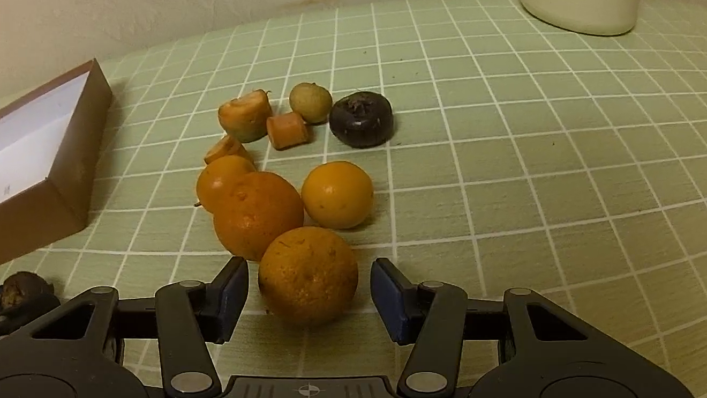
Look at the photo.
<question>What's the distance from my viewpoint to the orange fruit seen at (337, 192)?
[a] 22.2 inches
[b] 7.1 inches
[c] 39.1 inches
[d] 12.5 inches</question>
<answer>[b]</answer>
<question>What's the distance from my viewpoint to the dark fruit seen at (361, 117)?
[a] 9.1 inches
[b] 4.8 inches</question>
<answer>[a]</answer>
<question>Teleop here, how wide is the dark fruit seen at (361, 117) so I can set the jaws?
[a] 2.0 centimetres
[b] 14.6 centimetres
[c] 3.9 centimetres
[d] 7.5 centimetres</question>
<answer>[c]</answer>
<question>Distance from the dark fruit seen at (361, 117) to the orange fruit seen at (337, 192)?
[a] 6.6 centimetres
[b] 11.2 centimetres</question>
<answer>[a]</answer>
